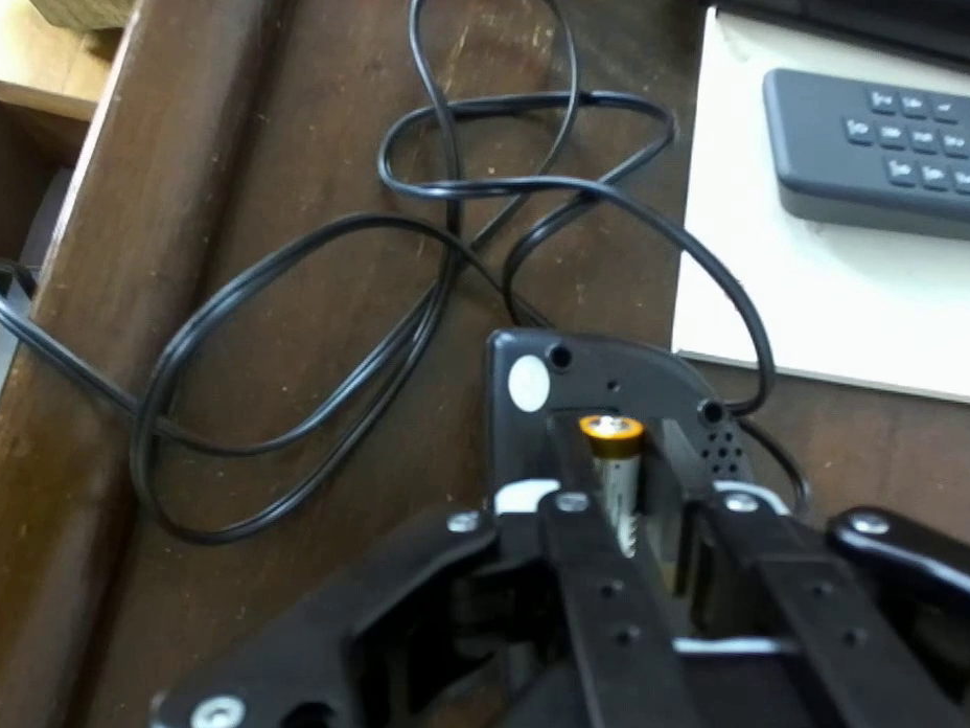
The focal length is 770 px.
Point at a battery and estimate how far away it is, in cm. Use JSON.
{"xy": [614, 432], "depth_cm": 16.3}
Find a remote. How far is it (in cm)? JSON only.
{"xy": [929, 163], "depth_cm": 20.7}
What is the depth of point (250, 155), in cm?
23.3
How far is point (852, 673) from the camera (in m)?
0.081
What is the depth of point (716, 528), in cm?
12.0
